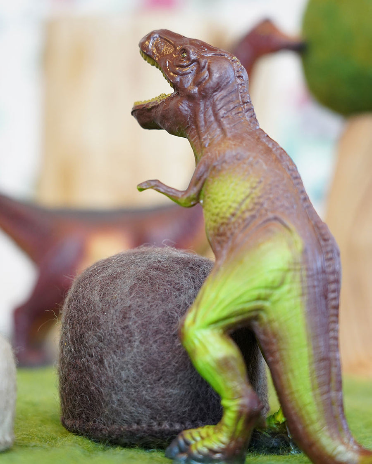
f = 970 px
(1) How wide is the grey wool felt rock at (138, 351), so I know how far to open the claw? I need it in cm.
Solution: That'd be about 7.6 cm.
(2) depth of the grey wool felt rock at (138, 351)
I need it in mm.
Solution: It's 364 mm away.
